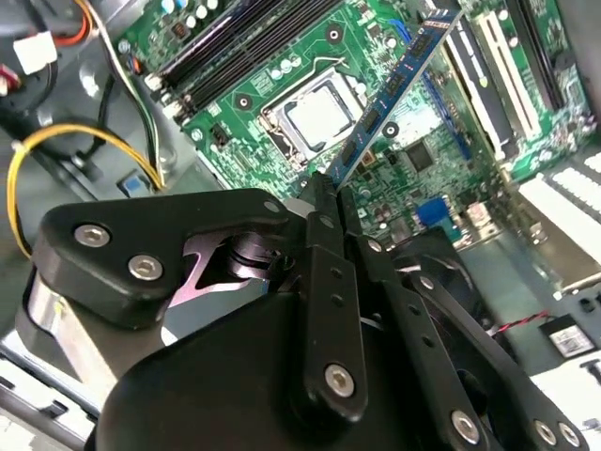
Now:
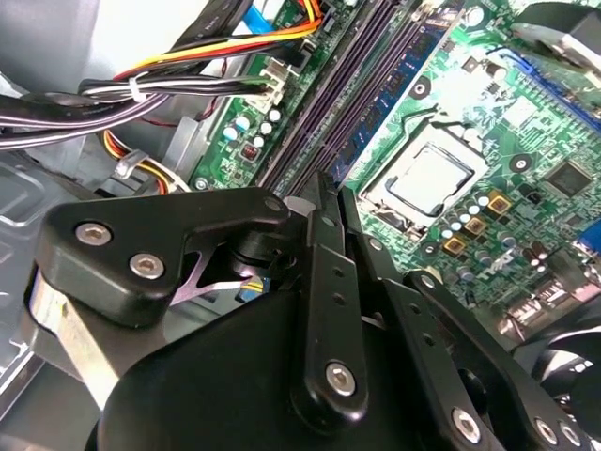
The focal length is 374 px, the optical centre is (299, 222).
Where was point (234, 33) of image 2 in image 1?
out of view
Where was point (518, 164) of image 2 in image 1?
[388, 130]
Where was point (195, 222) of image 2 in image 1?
on the gripper
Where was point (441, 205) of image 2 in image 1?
[323, 143]
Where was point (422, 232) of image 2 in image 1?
[302, 164]
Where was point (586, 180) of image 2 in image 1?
[431, 162]
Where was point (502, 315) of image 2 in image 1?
hidden
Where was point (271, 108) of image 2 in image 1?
out of view
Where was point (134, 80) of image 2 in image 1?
out of view
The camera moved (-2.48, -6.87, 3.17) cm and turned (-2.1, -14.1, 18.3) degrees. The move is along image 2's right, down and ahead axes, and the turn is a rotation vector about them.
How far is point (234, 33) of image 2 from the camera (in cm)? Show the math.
Same point in image 1: out of view, so can't triangulate
Depth by eye: about 14.8 cm
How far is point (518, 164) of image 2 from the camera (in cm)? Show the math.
Same point in image 1: (388, 130)
Lens distortion: small
Without the rotation = (388, 130) rotated by (2.1, 14.1, -18.3) degrees = (453, 66)
Disparity in y = 66 - 164 = -98 px
Pixels from centre = 66 - 222 = -156 px
Depth = (focal length * move down - pixels from centre * move ahead) / disparity = (374 * (-6.87) - (-156) * 3.17) / (-98) = (-2569.38 - (-494.52)) / (-98) = -2074.86 / (-98) = 21.2 cm
